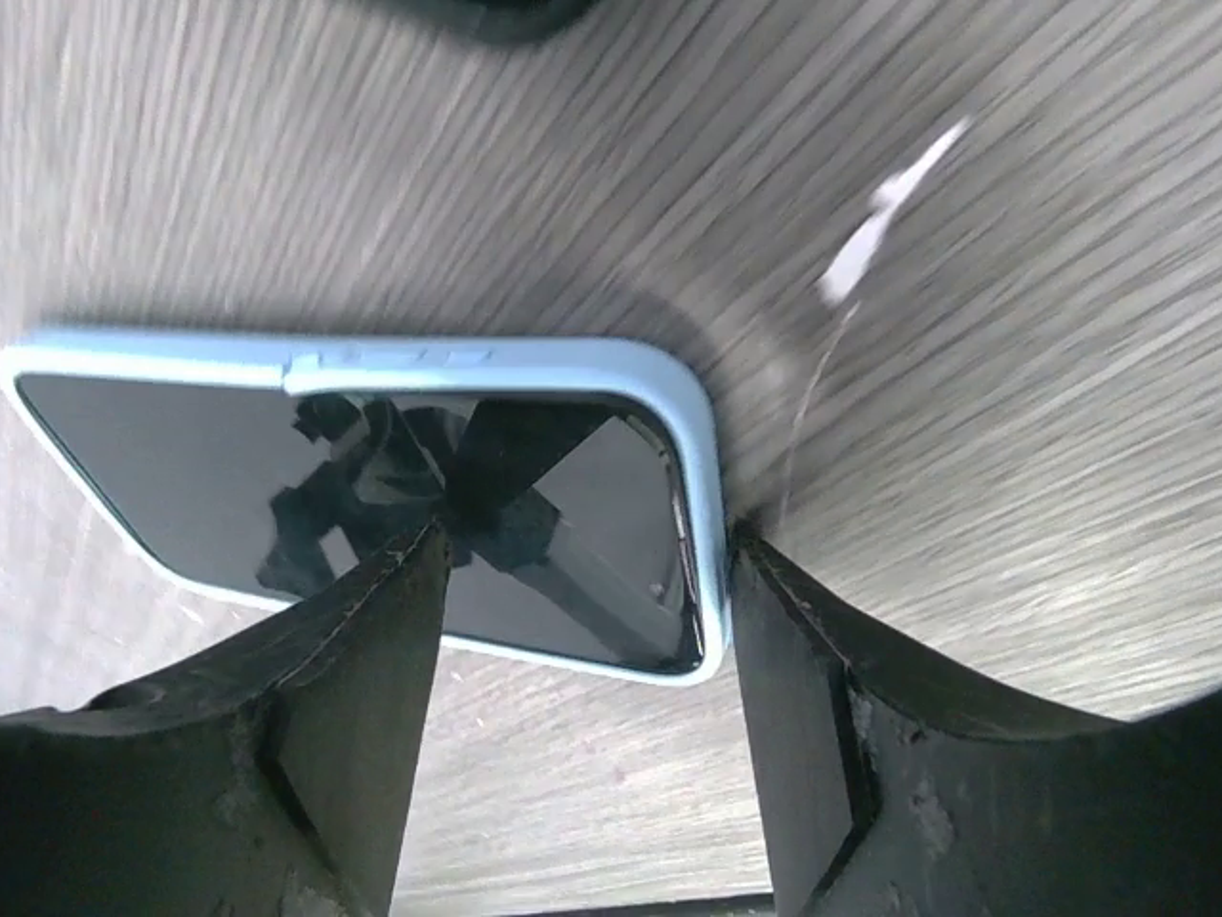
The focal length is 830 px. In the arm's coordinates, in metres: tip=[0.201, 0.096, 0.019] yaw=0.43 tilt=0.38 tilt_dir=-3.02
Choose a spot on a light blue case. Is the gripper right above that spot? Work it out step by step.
Light blue case: at (476, 356)
Spot straight below the gripper: (583, 554)
Offset right in the picture ≈ -0.018 m
Offset up in the picture ≈ 0.037 m
Picture right, in the arm's axes = (cos(yaw), sin(yaw)) = (cos(0.43), sin(0.43)) = (0.909, 0.417)
Picture up, in the arm's axes = (-sin(yaw), cos(yaw)) = (-0.417, 0.909)
Move = offset right × picture right + offset up × picture up = -0.018 × (0.909, 0.417) + 0.037 × (-0.417, 0.909) = (-0.032, 0.026) m
Goal = tip + move = (0.201, 0.096) + (-0.032, 0.026) = (0.169, 0.122) m
Length of the move = √((-0.032)² + 0.026²) = 0.041 m
Lined up (within 0.02 m)? 0.041 ≥ 0.02, so no
